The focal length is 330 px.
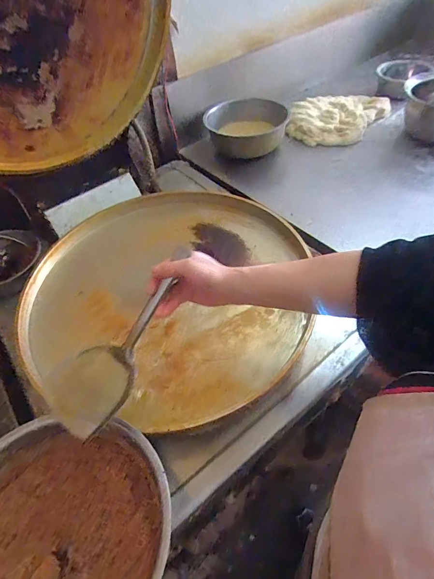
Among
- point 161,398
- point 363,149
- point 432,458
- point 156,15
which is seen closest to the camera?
point 432,458

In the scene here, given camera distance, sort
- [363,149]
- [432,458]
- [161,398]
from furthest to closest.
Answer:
[363,149] → [161,398] → [432,458]

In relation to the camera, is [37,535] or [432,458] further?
[37,535]

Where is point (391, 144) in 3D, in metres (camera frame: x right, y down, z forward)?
(0.526, -0.439, 0.998)

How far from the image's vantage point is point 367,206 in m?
0.953

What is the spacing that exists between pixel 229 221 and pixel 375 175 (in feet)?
1.622

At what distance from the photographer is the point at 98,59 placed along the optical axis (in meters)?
0.684

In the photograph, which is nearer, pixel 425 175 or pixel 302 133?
pixel 425 175

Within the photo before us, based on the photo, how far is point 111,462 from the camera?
0.458 metres

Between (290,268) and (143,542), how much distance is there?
0.381 meters

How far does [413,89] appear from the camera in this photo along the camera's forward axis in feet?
3.153

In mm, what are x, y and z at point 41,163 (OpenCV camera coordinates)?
(-392, -283, 740)

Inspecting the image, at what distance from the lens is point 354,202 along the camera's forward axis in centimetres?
97.3

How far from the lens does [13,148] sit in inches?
27.15

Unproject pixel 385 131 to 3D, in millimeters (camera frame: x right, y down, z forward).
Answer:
(542, -506, 1060)

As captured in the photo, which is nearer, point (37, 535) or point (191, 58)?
point (37, 535)

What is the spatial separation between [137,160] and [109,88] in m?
0.187

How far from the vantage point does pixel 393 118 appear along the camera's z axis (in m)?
1.094

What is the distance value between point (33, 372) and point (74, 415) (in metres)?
0.184

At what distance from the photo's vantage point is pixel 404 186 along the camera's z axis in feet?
2.973

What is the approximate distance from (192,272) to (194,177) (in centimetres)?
65.6

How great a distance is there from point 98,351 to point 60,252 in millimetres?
345

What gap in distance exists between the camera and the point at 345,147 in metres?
1.006
